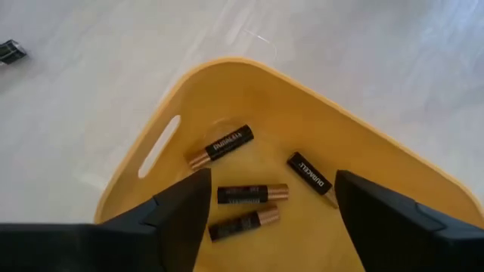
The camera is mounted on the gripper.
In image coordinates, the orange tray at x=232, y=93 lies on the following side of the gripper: left.
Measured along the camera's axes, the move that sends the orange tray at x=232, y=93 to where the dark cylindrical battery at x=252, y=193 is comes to 0.011 m to the right, 0.057 m down and 0.020 m forward.
